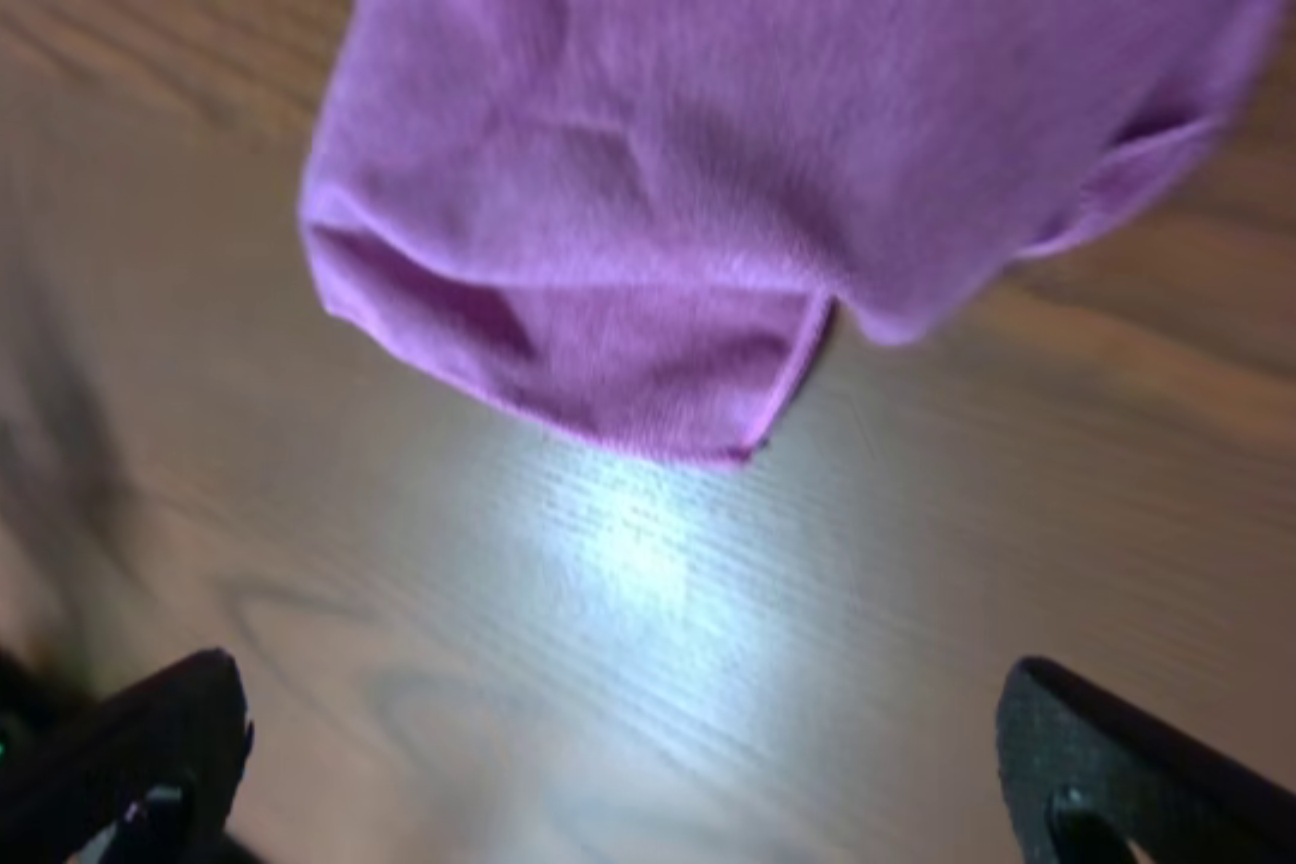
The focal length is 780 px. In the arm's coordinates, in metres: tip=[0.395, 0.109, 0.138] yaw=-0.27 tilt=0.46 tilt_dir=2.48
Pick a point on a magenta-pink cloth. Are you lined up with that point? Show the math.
Magenta-pink cloth: at (622, 176)
Going straight down, the gripper lands at: (827, 432)
Error right in the picture ≈ -0.050 m
Error up in the picture ≈ 0.069 m
Picture right, in the arm's axes = (cos(yaw), sin(yaw)) = (cos(-0.27), sin(-0.27)) = (0.964, -0.267)
Picture up, in the arm's axes = (-sin(yaw), cos(yaw)) = (0.267, 0.964)
Move = error right × picture right + error up × picture up = -0.050 × (0.964, -0.267) + 0.069 × (0.267, 0.964) = (-0.030, 0.080) m
Goal = tip + move = (0.395, 0.109) + (-0.030, 0.080) = (0.365, 0.189) m
Length of the move = √((-0.030)² + 0.080²) = 0.085 m
Lined up (within 0.02 m)? 0.085 ≥ 0.02, so no
